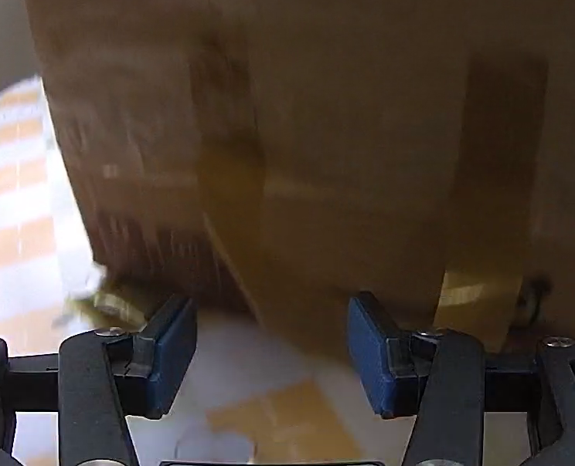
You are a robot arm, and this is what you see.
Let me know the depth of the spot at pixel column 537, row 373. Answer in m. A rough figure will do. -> I'd say 0.09 metres.
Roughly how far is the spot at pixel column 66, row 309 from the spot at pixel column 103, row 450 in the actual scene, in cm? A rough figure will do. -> roughly 29 centimetres
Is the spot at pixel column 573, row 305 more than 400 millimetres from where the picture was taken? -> no
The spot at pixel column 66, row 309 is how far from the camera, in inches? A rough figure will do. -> That's 13 inches.
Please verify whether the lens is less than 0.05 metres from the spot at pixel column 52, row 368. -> no
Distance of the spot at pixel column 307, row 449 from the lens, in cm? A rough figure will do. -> About 24 centimetres.
